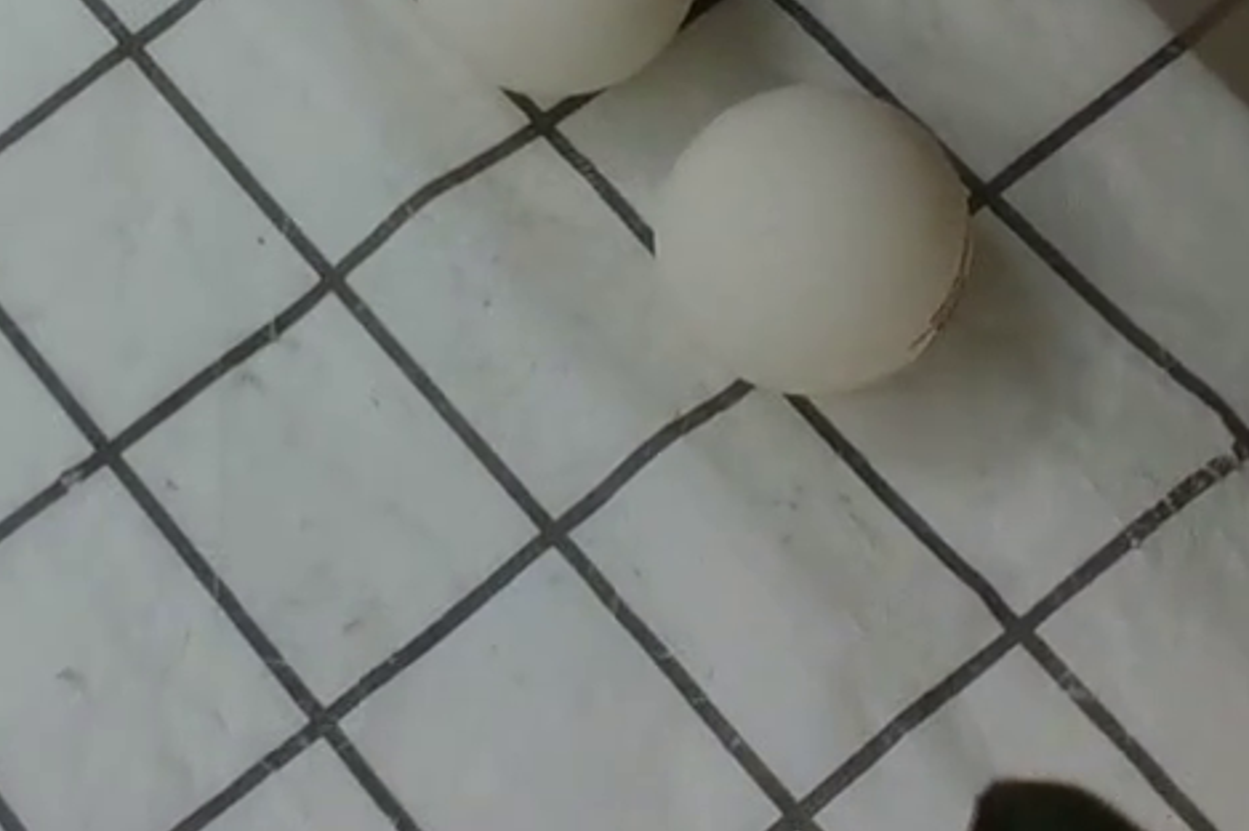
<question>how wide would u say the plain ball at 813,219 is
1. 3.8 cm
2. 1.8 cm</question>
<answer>1.</answer>
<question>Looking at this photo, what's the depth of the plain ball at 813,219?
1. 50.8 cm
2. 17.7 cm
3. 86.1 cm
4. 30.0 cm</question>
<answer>4.</answer>
